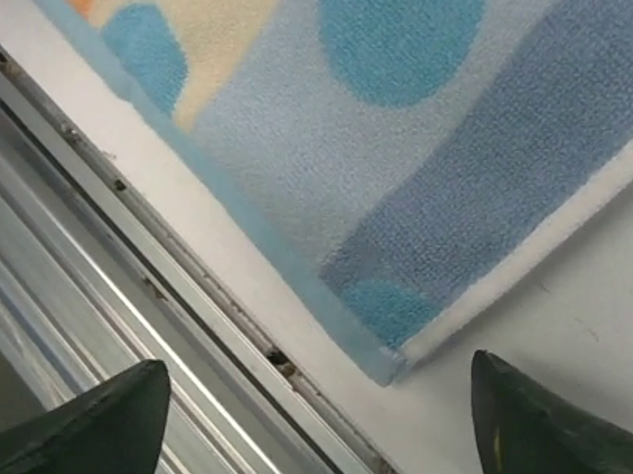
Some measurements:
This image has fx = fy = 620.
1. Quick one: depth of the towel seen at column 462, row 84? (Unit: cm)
15.4cm
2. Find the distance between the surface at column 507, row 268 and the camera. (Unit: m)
0.152m
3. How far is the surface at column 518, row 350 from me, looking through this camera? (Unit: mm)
155mm
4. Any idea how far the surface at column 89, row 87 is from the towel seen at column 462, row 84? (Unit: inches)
5.7in
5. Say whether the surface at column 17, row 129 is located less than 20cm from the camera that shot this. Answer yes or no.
no
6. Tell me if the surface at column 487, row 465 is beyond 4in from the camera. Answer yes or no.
yes
